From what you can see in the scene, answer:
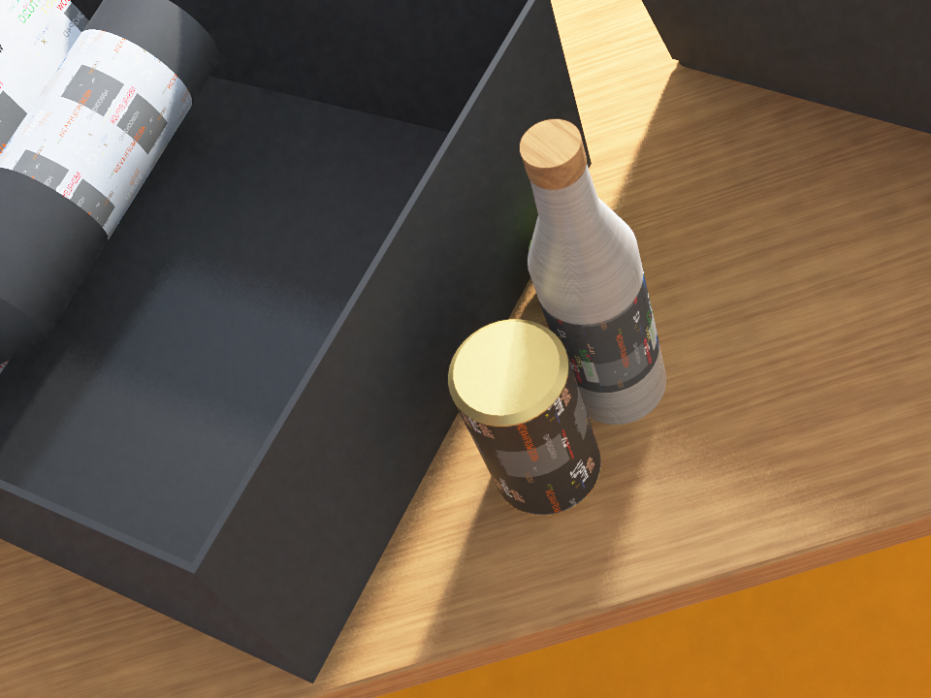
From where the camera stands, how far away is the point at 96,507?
0.863 meters

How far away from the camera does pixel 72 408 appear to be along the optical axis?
0.911m

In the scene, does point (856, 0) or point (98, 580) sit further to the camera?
point (98, 580)

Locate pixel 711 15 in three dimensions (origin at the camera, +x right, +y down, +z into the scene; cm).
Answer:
(15.7, -21.3, 84.0)

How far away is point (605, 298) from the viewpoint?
2.274 ft

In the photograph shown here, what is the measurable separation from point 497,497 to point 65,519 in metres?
0.259

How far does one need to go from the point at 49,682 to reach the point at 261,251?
32.6cm

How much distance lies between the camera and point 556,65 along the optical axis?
82.3 cm

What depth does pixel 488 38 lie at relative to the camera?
844mm

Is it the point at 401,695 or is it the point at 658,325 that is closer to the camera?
the point at 658,325

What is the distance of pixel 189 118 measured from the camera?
1035 millimetres

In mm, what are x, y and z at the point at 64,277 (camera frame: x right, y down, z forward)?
(-261, -46, 856)

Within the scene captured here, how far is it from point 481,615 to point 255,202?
1.227 feet

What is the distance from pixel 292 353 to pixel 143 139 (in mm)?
175

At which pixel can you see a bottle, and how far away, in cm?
(591,280), 68.4 cm

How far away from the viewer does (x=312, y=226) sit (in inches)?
37.23

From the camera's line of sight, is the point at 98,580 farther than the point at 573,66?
No

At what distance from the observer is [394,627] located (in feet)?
2.530
